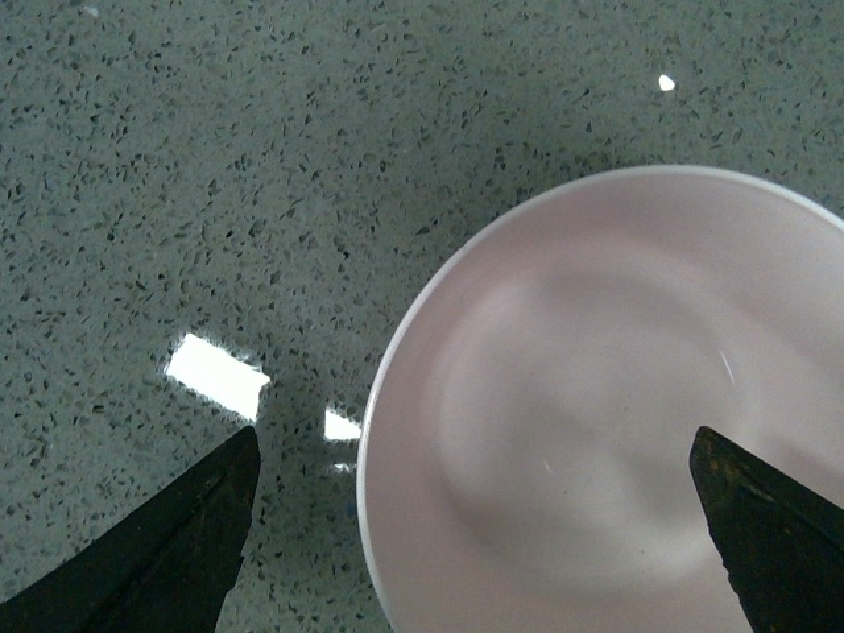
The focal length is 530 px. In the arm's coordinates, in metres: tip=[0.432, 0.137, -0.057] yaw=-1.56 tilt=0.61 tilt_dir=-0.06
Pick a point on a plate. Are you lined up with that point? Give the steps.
Plate: pixel (640, 306)
Going straight down, the gripper lands at: (445, 420)
Gap right in the picture ~ 0.051 m
Gap up in the picture ~ 0.030 m
Picture right, in the arm's axes = (cos(yaw), sin(yaw)) = (cos(-1.56), sin(-1.56)) = (0.011, -1.000)
Picture up, in the arm's axes = (-sin(yaw), cos(yaw)) = (1.000, 0.011)
Move = gap right * picture right + gap up * picture up = 0.051 * (0.011, -1.000) + 0.030 * (1.000, 0.011) = (0.031, -0.051) m
Target = tip + move = (0.432, 0.137) + (0.031, -0.051) = (0.463, 0.086) m
Distance to move = sqrt(0.031**2 + (-0.051)**2) = 0.060 m
Lined up (within 0.02 m)? 0.060 >= 0.02, so no
